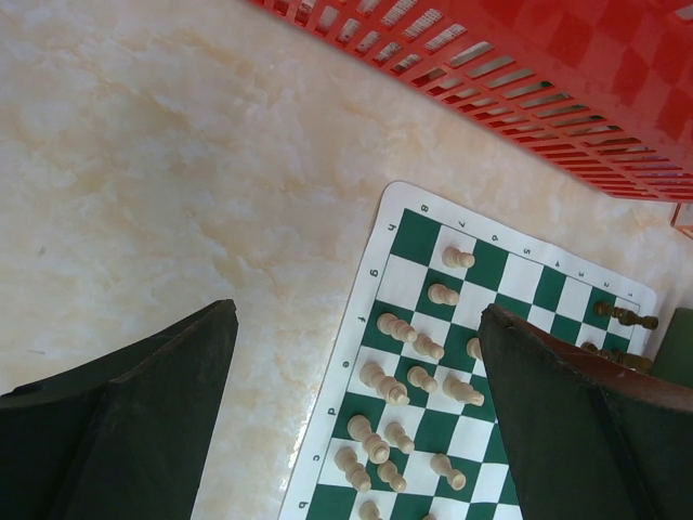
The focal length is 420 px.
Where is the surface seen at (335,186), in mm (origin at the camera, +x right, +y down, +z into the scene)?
(-12, -54, 309)

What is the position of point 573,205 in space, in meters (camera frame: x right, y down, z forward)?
(0.207, -0.052, 0.394)

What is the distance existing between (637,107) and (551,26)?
0.077 metres

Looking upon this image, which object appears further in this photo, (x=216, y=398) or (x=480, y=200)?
(x=480, y=200)

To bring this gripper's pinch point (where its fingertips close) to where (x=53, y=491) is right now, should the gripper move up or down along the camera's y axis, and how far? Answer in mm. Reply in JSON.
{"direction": "down", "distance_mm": 17}

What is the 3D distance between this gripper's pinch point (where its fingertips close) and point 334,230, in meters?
0.168

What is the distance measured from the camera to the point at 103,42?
250 mm

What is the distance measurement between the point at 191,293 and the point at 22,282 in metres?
0.094

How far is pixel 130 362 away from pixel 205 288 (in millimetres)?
198

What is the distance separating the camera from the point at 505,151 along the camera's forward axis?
0.360 metres

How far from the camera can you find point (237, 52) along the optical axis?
10.92 inches

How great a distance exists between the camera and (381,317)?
327 mm

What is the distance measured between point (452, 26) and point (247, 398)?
0.266 metres

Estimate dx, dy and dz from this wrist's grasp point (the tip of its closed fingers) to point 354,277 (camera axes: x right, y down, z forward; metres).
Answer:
(0.001, -0.006, 0.171)

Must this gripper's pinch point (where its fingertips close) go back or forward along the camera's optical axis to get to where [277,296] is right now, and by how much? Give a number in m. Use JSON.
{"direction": "forward", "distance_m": 0.151}

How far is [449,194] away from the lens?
1.131ft

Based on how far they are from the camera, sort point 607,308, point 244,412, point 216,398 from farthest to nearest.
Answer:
point 607,308 → point 244,412 → point 216,398

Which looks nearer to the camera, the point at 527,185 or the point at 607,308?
the point at 527,185

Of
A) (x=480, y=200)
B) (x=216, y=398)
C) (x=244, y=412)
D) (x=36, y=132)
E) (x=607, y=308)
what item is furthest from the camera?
(x=607, y=308)

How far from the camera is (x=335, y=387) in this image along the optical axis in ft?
1.054

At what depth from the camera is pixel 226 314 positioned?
0.141 metres

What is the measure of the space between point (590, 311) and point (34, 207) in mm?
459

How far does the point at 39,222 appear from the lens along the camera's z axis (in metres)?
0.247

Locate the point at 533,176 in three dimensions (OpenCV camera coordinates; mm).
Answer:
(161, -75, 374)

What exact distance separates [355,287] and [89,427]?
0.837 feet

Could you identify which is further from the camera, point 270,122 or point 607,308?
point 607,308

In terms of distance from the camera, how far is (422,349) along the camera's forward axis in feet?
1.092
